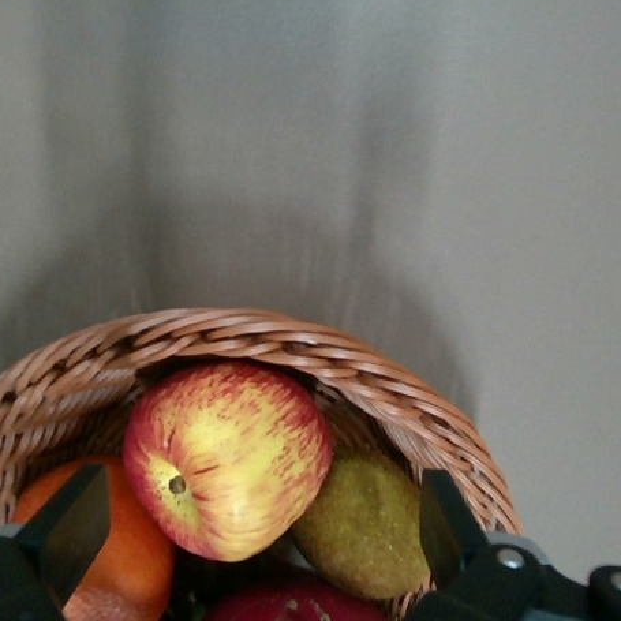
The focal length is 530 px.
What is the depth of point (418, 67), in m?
0.216
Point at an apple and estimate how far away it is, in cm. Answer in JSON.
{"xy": [227, 451], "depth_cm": 16.5}
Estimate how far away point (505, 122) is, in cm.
22.3
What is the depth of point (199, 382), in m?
0.180
